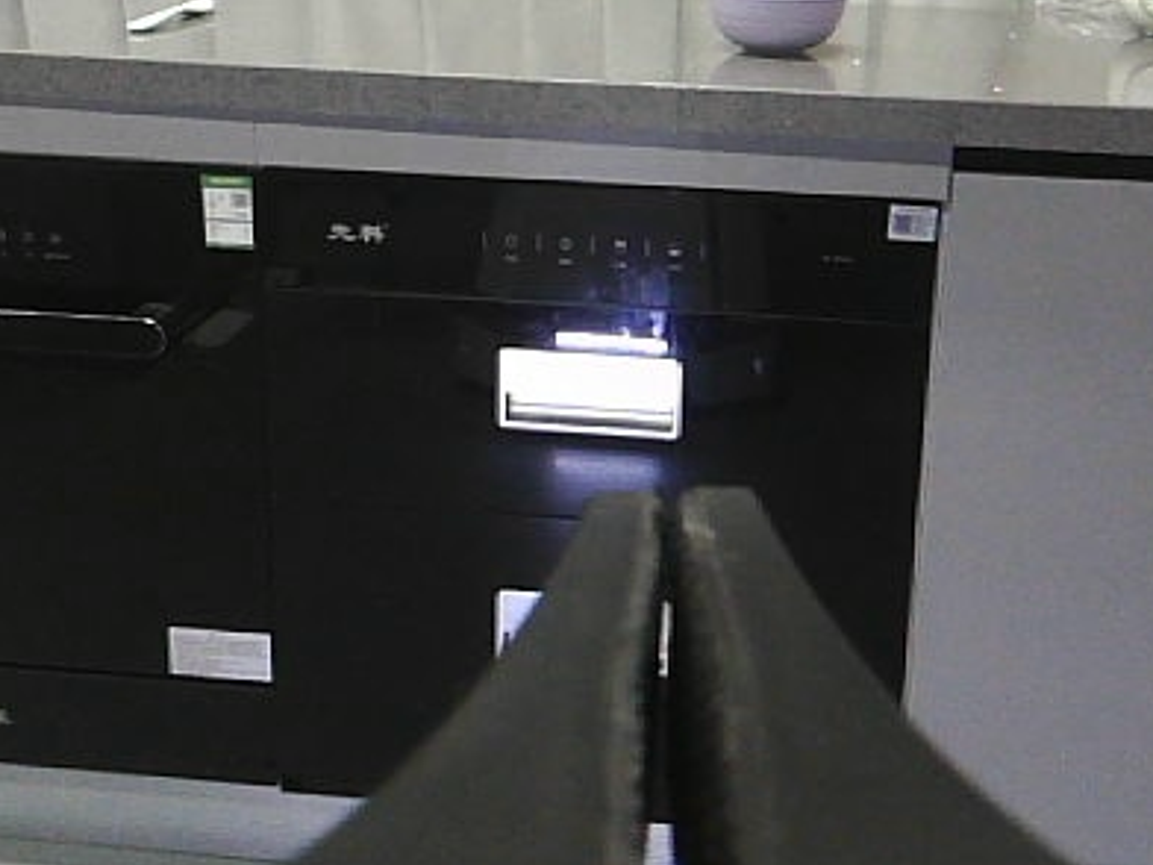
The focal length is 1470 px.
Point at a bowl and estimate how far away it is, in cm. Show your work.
Position in the image: (772, 16)
Endpoints: (713, 16), (839, 16)
Span in the image = 839 - 713 = 126 px
Physical span ≈ 11.4 cm
Distance = focal length × physical span / span in the image = 1470 × 11.4 / 126 = 133.0 cm
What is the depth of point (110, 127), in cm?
125.4
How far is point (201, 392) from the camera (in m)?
1.32
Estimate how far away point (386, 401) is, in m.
1.31
